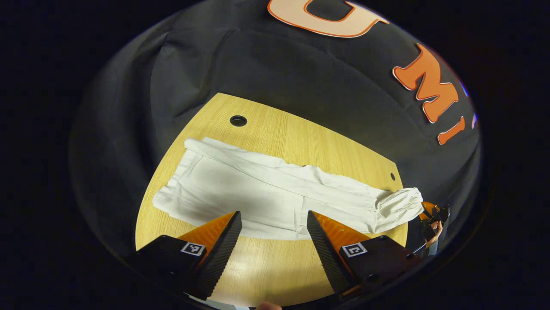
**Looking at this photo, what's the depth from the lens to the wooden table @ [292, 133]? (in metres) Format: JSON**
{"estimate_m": 0.486}

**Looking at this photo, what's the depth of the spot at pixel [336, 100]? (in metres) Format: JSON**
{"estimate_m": 0.422}

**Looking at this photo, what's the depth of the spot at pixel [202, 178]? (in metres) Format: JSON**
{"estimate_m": 0.276}

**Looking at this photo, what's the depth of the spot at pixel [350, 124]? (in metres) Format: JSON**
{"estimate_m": 0.511}

